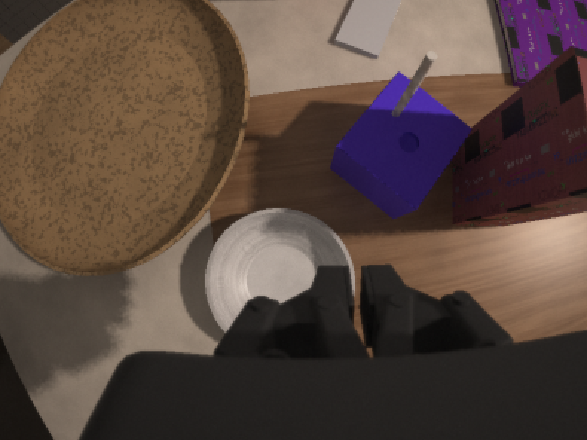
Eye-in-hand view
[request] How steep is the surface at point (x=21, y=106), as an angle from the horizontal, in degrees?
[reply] 27 deg.
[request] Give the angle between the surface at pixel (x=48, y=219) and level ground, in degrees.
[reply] 22 deg.
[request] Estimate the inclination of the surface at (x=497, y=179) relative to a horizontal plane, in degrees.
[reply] 90 deg.
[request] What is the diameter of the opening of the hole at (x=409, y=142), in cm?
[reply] 1.2 cm.
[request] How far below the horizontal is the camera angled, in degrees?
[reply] 85 deg.
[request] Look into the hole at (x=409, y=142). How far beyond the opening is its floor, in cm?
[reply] 0.4 cm.
